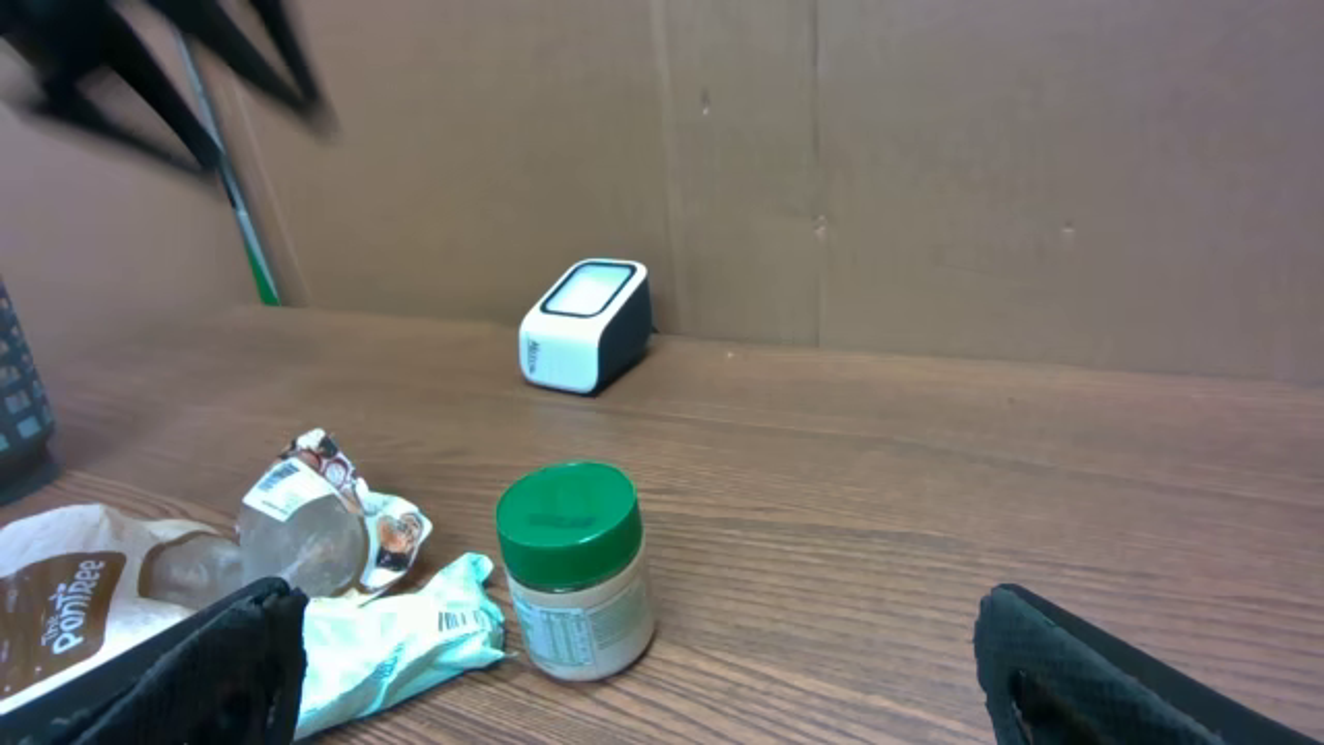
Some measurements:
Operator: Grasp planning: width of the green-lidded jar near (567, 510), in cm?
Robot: 6.1 cm
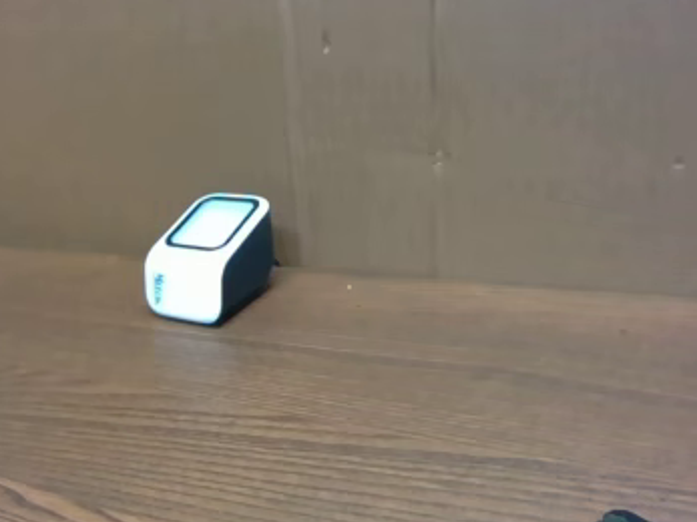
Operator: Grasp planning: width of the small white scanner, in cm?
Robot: 12.3 cm
